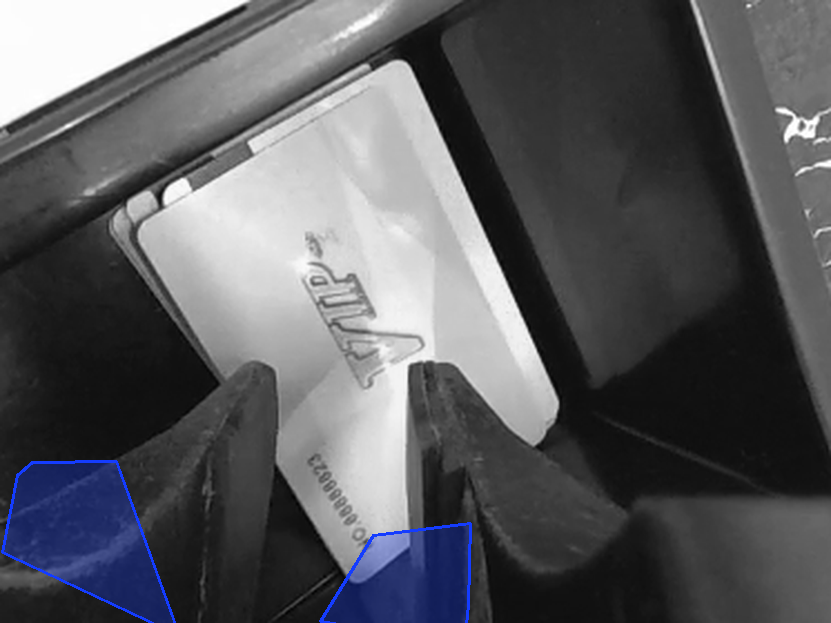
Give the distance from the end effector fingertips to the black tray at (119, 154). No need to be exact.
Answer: approx. 7 centimetres
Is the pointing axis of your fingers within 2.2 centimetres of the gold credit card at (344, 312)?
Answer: yes
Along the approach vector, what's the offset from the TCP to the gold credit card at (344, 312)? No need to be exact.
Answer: approx. 2 centimetres
